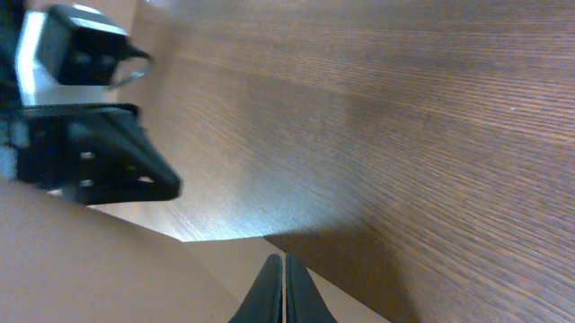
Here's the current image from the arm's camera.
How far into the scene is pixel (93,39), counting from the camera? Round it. Somewhere near 0.18 metres.
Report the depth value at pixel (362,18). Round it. Its depth is about 0.27 metres.
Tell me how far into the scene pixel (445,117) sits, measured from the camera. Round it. 0.21 metres, roughly.
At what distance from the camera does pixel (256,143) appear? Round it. Roughly 0.36 metres from the viewpoint.
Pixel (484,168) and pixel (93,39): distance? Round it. Roughly 0.26 metres in a straight line.
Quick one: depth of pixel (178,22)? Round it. Somewhere near 0.57 metres.
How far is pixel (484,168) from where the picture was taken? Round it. Approximately 0.19 metres.
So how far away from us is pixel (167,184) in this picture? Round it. 0.20 metres, roughly.
